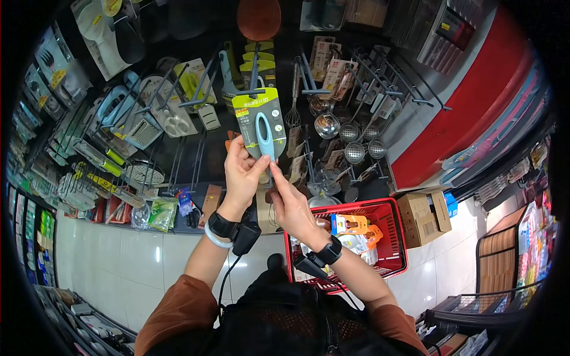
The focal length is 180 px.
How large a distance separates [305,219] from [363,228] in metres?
0.472

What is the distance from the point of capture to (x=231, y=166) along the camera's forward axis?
11.79 inches

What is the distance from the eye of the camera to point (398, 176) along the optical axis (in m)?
0.591

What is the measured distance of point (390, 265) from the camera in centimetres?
60.3

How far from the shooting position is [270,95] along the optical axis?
0.279m

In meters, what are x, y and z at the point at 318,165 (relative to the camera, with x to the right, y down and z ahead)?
(0.176, -0.047, 0.942)

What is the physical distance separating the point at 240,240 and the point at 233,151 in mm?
156

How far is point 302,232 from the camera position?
1.010ft

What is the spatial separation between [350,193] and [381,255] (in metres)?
0.338

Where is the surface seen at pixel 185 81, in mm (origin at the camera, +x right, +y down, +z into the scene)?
(-260, -242, 382)

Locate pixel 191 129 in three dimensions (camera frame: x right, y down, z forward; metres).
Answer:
(-0.311, -0.149, 0.539)

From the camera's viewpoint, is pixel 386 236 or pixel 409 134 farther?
pixel 386 236

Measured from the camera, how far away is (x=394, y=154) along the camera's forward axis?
594 mm

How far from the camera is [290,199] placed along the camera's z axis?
1.023 ft

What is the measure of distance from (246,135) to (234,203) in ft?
0.392

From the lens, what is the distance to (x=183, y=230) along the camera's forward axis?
1.088 metres

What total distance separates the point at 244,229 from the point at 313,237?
0.121 metres

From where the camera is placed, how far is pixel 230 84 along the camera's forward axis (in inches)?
16.79

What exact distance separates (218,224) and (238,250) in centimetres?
6.2
